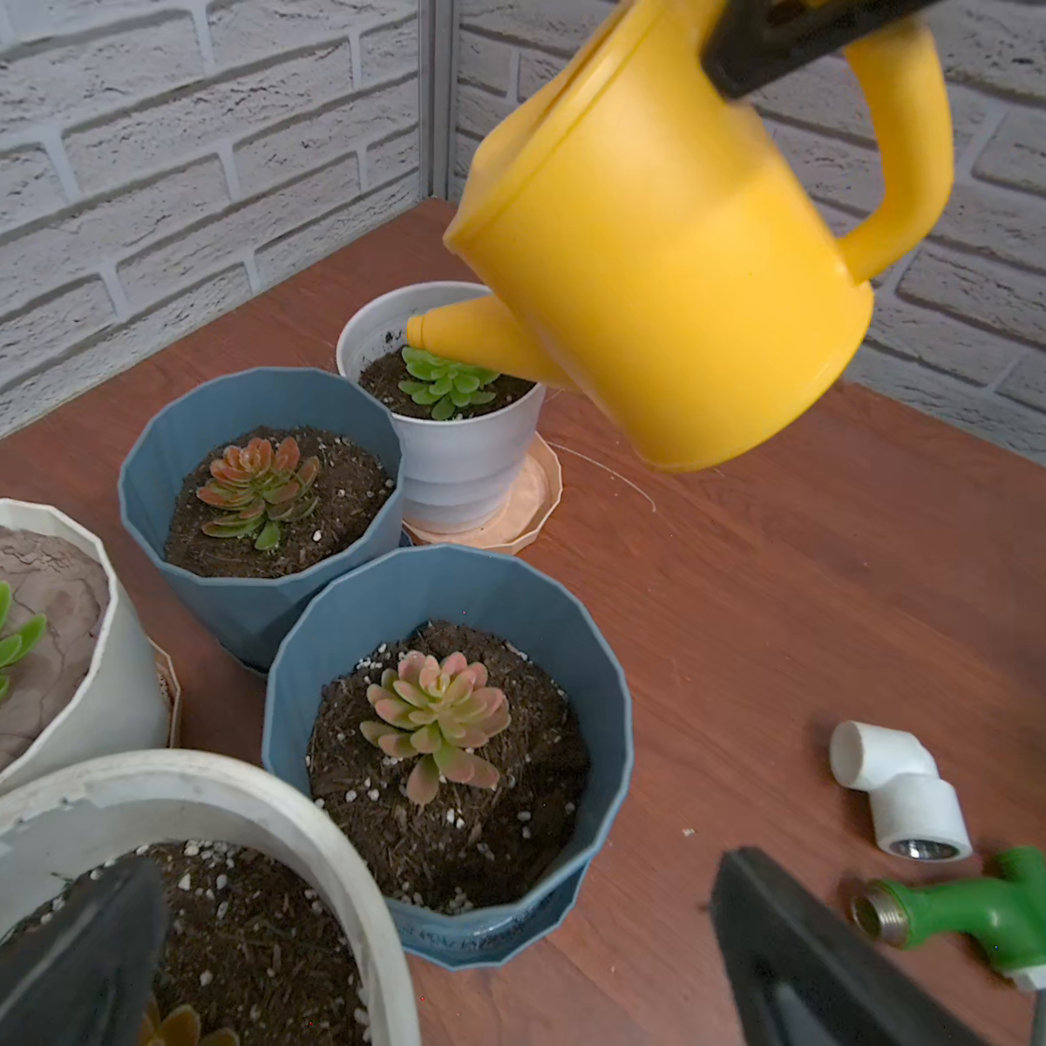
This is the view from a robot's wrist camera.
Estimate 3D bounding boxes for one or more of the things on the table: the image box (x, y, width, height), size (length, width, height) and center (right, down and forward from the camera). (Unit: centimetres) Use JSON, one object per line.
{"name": "white plastic pipe elbow", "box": [830, 721, 142, 141], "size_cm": [6.5, 3.8, 3.6], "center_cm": [19.2, 13.3, 33.5]}

